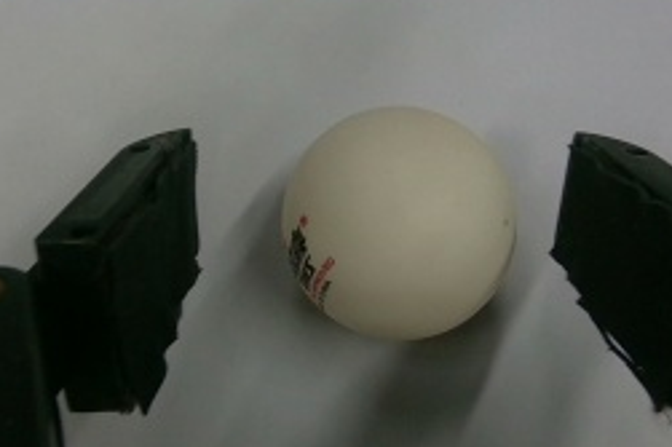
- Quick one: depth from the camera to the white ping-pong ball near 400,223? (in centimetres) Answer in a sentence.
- The white ping-pong ball near 400,223 appears at a camera distance of 8.6 centimetres.
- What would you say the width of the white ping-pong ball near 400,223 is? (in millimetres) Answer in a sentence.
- The estimated width of the white ping-pong ball near 400,223 is 37 millimetres.
